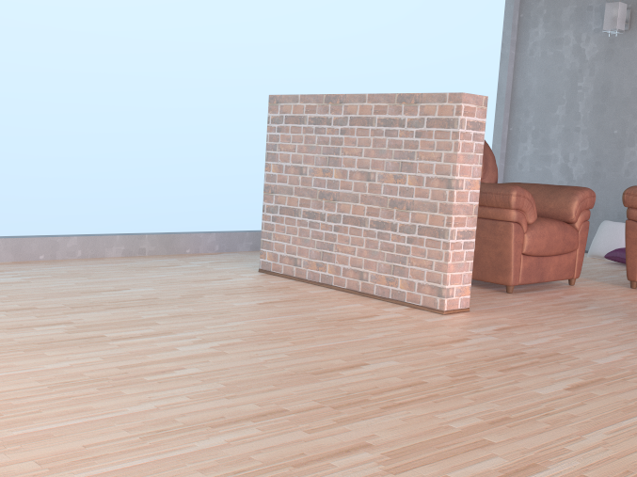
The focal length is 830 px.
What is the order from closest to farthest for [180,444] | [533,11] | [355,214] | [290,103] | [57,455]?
[57,455]
[180,444]
[355,214]
[290,103]
[533,11]

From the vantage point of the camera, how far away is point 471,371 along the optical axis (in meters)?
2.99

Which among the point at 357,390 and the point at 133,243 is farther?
the point at 133,243

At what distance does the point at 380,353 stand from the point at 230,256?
105 inches

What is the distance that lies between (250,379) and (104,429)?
2.13ft

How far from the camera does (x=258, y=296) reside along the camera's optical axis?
4198mm

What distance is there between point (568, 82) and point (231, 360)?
562 cm

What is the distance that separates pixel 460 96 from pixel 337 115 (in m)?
0.82

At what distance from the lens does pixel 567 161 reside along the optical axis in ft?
24.9

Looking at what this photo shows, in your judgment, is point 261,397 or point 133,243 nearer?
point 261,397

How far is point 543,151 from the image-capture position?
7.77m

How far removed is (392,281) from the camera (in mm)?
4270

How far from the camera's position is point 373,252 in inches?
172

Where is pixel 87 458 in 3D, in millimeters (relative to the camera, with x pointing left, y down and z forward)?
(541, 514, 1922)

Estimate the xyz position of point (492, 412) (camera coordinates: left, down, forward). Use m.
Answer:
(-0.52, 0.52, 2.50)

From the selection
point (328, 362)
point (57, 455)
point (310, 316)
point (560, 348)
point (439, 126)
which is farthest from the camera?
point (439, 126)

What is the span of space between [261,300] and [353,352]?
3.41 feet

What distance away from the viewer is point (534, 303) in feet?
14.9

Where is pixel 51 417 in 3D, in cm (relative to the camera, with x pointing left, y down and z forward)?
(71, 48, 219)

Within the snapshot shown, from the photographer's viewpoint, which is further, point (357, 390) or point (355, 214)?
point (355, 214)

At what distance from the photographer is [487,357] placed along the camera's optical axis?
3204 millimetres

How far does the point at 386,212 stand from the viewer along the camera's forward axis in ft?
14.1

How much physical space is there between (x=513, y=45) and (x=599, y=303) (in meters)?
3.90
